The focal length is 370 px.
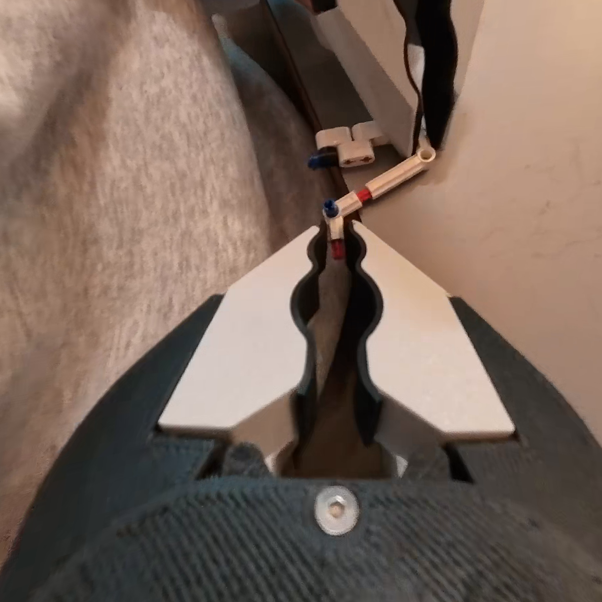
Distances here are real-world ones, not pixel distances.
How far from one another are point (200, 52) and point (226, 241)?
0.087m

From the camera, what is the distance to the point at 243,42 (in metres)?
0.213

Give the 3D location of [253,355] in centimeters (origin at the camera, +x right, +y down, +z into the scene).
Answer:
(-0.9, 1.1, 8.1)

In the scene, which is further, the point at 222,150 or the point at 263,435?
the point at 222,150

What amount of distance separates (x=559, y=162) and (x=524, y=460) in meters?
0.132

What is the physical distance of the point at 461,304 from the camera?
0.089m

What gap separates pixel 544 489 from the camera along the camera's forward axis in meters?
0.056

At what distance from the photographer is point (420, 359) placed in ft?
0.251

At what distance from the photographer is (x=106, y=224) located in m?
0.129

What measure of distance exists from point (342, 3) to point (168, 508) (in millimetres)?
128

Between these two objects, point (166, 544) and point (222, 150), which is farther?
point (222, 150)

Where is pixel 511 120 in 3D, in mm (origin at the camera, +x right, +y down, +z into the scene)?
(92, -78, 141)

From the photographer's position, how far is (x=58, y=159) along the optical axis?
122mm

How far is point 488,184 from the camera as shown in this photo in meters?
0.140

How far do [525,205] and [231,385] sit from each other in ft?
0.434

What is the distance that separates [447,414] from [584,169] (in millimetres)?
133

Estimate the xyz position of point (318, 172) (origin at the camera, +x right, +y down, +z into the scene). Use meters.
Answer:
(0.009, -0.063, 0.173)

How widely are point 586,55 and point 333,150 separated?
0.397 feet

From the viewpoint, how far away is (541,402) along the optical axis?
0.067m

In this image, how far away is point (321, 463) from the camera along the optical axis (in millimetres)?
145
